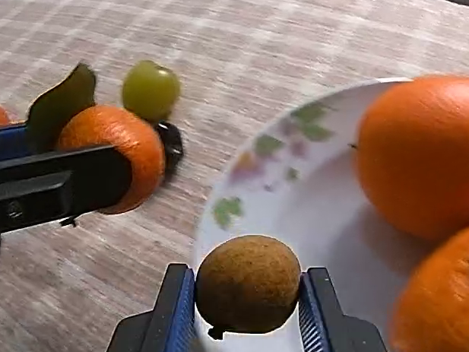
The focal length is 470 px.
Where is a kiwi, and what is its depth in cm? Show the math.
Pixel: (248, 280)
Edge pixels: (242, 236), (253, 333)
Size in pixels = sqrt((253 - 242)^2 + (333 - 236)^2) = 98 px
Physical size ≈ 2.5 cm
Depth = focal length * physical size / size in pixels = 470 * 2.5 / 98 = 12.0 cm
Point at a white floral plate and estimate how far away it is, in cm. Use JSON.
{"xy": [290, 187], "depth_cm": 19.6}
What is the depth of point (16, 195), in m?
0.10
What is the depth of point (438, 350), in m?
0.11
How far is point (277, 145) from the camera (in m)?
0.20
